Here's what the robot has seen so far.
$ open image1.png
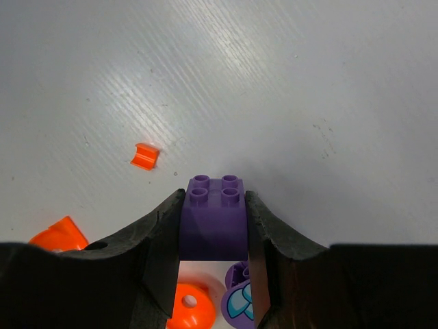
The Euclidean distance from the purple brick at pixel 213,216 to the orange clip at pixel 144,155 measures 10 cm.
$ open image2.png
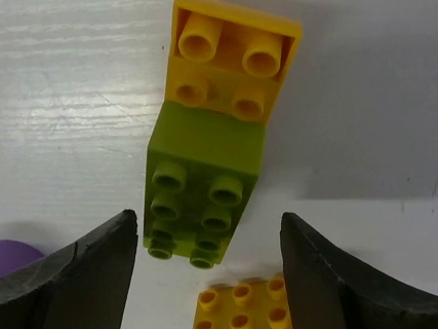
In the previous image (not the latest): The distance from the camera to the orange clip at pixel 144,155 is 20 cm.
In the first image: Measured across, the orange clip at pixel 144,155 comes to 2 cm.
